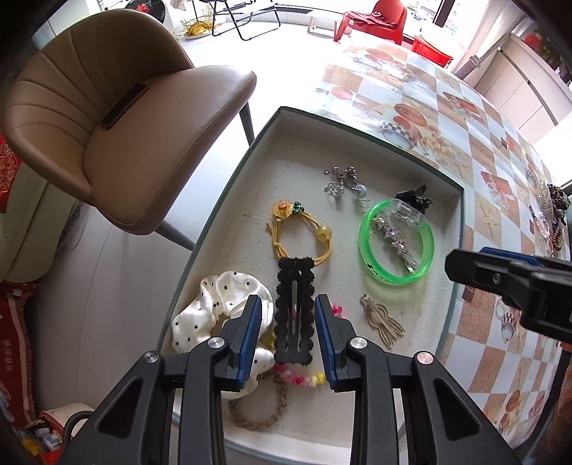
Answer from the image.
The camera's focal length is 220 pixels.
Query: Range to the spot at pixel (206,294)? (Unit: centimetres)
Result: roughly 15.0 centimetres
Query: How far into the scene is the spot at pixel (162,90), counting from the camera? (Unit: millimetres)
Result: roughly 406 millimetres
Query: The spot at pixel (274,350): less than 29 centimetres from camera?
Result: yes
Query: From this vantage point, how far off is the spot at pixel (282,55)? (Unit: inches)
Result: roughly 42.5 inches
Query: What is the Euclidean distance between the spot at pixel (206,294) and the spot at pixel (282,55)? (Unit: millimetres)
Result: roughly 1606 millimetres
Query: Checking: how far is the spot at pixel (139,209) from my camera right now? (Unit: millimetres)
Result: roughly 332 millimetres
